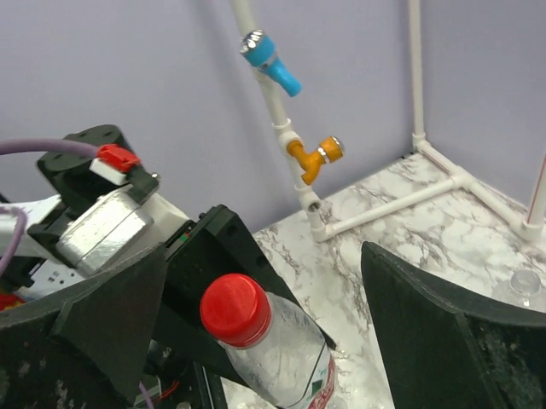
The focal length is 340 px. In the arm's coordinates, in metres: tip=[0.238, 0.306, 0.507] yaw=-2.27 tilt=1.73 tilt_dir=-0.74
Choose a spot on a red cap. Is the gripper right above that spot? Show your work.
Red cap: pixel (235, 308)
Where the gripper would land: (300, 338)
Gap right in the image: about -0.015 m
Gap up in the image: about -0.019 m (as if seen from straight overhead; perspective puts the point's pixel above the landing spot)
Image right, in the arm's axes = (cos(yaw), sin(yaw)) = (cos(-2.27), sin(-2.27)) = (-0.644, -0.765)
Image up, in the arm's axes = (-sin(yaw), cos(yaw)) = (0.765, -0.644)
Move = gap right * image right + gap up * image up = -0.015 * (-0.644, -0.765) + (-0.019) * (0.765, -0.644) = (-0.005, 0.024) m
New position = tip + move = (0.238, 0.306) + (-0.005, 0.024) = (0.233, 0.330) m
Distance to move = sqrt((-0.005)^2 + 0.024^2) = 0.025 m
Lined up (within 0.02 m)? 0.025 >= 0.02, so no
